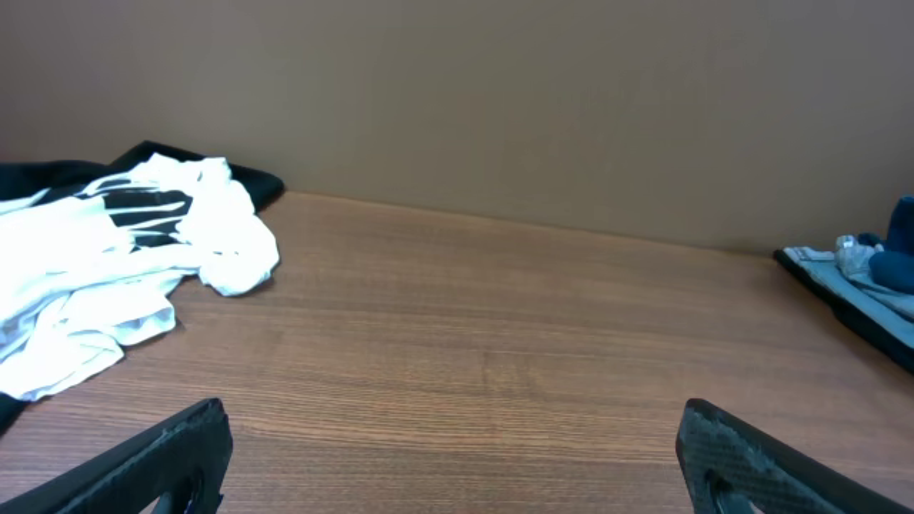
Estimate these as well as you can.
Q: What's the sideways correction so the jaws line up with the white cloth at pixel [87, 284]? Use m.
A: left by 0.270 m
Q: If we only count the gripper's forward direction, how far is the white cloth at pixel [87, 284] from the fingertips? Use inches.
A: 8.7 in
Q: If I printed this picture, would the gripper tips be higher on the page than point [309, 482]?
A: yes
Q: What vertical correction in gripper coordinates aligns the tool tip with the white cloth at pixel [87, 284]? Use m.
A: down by 0.093 m
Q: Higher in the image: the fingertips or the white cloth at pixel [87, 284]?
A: the white cloth at pixel [87, 284]
